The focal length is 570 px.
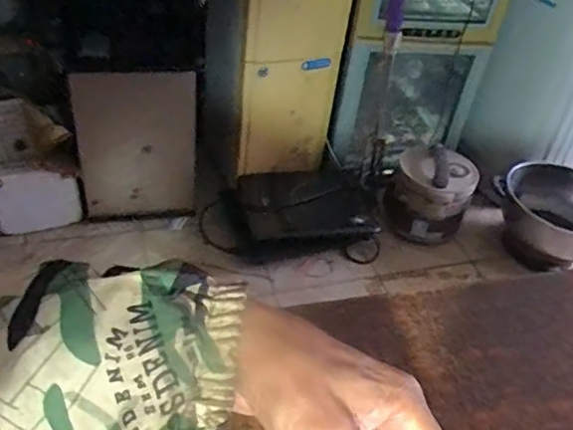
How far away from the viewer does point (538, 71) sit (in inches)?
61.04

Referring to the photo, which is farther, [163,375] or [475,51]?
[475,51]

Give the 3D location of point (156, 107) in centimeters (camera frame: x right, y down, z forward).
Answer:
(-31.9, -26.3, 140.8)

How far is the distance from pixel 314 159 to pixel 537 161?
25.94 inches

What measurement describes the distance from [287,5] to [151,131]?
0.45 metres

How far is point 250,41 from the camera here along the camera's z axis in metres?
1.30

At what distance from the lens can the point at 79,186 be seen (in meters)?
1.47

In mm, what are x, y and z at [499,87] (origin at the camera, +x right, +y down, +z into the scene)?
(595, -356, 1597)

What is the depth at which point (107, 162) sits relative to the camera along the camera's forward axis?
1.43 metres

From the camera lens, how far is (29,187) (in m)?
1.44

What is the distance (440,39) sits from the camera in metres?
1.45

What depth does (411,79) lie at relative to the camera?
1.81 m

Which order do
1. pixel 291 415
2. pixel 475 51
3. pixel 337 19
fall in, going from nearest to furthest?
pixel 291 415
pixel 337 19
pixel 475 51

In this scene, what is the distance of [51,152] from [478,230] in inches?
45.82

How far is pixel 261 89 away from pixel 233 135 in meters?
0.16

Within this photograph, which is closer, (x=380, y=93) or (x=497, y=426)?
(x=497, y=426)

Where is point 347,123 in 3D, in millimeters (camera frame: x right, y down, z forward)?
(172, -255, 1608)

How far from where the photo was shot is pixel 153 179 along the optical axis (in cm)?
149.4

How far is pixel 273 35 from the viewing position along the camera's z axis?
132.7 cm

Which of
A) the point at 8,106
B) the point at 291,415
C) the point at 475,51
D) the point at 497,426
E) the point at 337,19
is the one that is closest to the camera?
the point at 291,415

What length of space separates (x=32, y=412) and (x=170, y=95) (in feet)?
4.03

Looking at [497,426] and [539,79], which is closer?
[497,426]

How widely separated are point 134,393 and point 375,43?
1343mm
